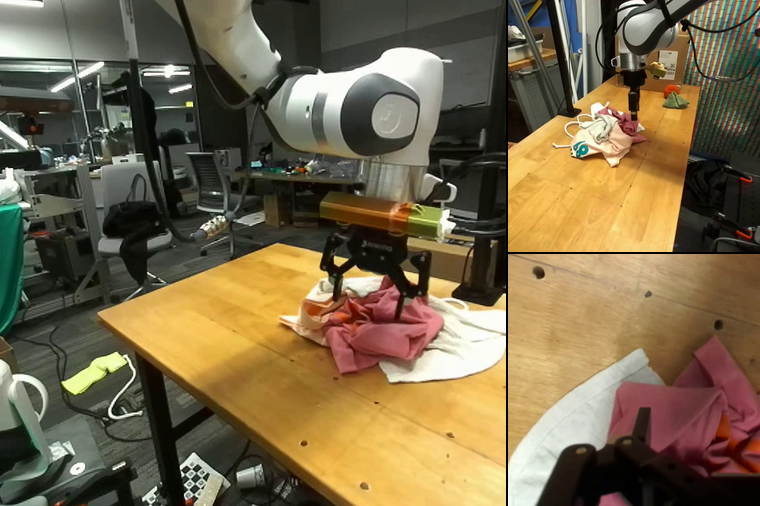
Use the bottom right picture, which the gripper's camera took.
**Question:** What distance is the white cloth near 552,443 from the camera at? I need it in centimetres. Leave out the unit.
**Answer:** 25.8

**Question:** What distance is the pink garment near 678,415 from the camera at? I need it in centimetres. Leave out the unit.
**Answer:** 20.8

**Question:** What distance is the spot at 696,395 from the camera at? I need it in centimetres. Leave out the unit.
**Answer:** 21.3

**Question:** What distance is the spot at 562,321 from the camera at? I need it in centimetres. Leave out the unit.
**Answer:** 23.4

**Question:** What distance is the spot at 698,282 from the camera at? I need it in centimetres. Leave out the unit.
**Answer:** 22.2

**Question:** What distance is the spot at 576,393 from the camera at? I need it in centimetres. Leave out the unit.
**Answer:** 24.9

